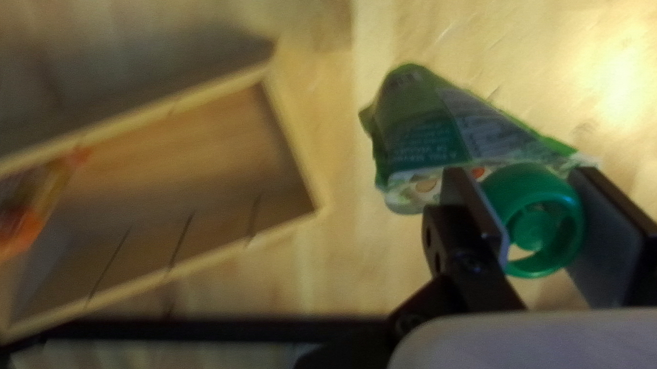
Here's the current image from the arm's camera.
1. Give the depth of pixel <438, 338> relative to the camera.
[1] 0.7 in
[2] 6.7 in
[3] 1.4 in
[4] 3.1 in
4
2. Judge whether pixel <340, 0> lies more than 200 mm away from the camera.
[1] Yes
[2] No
1
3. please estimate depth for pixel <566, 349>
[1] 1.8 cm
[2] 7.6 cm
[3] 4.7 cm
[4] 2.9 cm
2
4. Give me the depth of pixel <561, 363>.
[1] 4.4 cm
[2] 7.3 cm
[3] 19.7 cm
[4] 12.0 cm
2
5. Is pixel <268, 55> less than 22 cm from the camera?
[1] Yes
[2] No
2
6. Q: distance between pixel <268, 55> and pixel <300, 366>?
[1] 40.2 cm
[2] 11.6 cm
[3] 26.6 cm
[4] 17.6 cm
3
